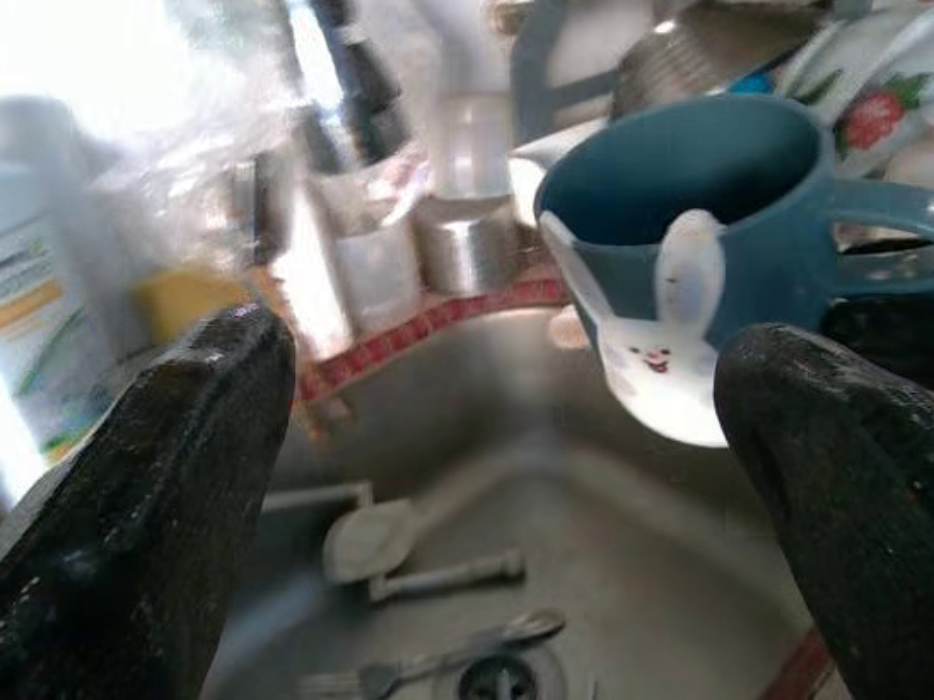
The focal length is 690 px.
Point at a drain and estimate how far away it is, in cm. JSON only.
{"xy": [499, 675], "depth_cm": 44.0}
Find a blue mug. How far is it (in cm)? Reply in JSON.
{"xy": [747, 157], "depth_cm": 21.1}
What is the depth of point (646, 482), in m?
0.534
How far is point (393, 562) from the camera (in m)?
0.500
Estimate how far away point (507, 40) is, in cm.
60.9
